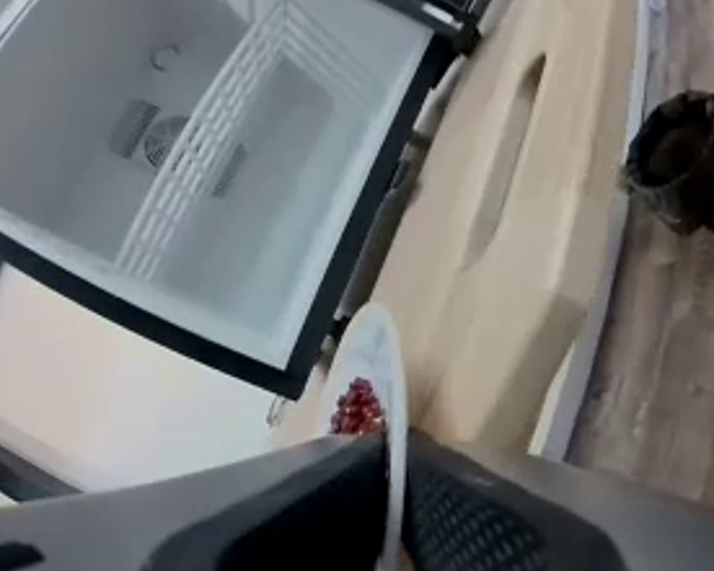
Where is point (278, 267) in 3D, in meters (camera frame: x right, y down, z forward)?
(-0.108, -0.024, 0.531)

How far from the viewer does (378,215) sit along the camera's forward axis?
0.366 meters

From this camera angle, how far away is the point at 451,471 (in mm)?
87

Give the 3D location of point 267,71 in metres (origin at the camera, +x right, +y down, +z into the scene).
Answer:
(-0.126, -0.285, 0.477)

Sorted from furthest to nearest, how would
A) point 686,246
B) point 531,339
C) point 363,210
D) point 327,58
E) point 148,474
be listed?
1. point 148,474
2. point 686,246
3. point 327,58
4. point 363,210
5. point 531,339

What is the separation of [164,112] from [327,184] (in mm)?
266

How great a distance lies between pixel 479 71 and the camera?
28.9 cm

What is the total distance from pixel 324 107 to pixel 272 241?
8.56 inches

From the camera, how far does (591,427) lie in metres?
0.838

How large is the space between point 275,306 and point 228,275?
0.075 metres

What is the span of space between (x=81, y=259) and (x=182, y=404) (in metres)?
0.878

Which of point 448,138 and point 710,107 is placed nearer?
point 448,138

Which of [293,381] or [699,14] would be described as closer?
[293,381]

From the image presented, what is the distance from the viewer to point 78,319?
3.455 ft

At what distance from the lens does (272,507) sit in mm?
73

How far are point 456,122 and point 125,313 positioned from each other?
0.316 m

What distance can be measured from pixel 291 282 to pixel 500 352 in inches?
17.42

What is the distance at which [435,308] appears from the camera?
0.576ft

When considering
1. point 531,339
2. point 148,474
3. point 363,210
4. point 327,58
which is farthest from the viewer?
point 148,474

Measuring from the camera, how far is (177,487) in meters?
0.077

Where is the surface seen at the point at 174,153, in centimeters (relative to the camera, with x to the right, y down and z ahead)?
(-17.7, -12.3, 34.9)

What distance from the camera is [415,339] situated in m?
0.186
